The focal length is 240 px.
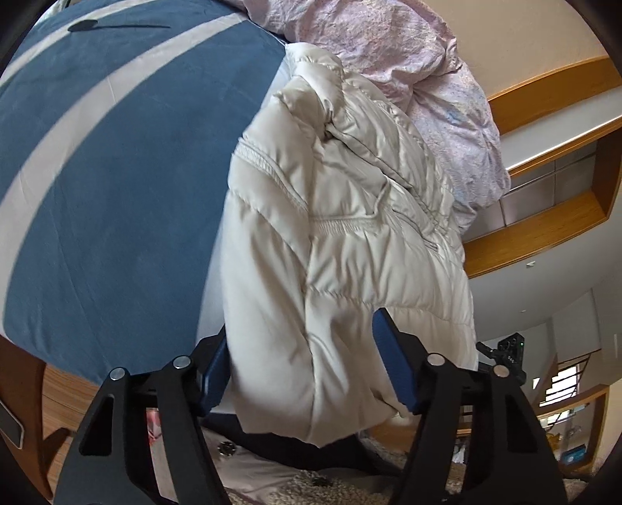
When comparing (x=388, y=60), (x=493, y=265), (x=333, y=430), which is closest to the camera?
(x=333, y=430)

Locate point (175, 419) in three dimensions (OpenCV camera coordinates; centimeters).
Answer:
(-3.7, 4.6, 4.6)

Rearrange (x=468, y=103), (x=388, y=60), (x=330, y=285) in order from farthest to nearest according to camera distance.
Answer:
1. (x=468, y=103)
2. (x=388, y=60)
3. (x=330, y=285)

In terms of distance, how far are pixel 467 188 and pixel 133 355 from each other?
2.707ft

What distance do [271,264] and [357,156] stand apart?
0.171 metres

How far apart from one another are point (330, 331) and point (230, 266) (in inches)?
2.13

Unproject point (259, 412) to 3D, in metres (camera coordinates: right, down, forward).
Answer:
(-0.021, 0.065, 0.080)

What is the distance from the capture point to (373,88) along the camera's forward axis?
0.915 feet

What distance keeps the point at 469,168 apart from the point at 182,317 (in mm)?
762

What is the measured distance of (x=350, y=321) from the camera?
0.428ft

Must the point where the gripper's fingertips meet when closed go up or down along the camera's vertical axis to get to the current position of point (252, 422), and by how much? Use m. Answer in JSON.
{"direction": "down", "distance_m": 0.036}

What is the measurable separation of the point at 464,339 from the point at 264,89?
1.427 ft

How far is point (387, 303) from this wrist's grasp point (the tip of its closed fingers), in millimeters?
68

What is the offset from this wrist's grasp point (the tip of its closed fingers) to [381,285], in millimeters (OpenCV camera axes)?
(52, -11, 35)

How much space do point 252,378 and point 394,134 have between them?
0.970 ft

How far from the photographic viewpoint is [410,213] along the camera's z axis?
242 millimetres

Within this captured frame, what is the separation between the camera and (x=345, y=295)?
5.24 inches

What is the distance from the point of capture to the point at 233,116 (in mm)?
165

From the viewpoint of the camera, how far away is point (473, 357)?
0.304 meters

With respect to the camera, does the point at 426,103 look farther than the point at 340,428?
Yes

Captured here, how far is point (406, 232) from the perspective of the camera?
21.6 centimetres

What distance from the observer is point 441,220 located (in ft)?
1.268

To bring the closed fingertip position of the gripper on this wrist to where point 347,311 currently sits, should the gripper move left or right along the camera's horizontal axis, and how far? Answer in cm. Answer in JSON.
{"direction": "right", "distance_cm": 2.1}

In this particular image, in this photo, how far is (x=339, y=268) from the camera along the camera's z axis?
0.447ft

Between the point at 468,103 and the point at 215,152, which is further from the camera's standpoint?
the point at 468,103

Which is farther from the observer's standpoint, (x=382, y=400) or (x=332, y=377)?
(x=382, y=400)

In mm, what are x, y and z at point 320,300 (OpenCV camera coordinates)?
(5, 24, 116)
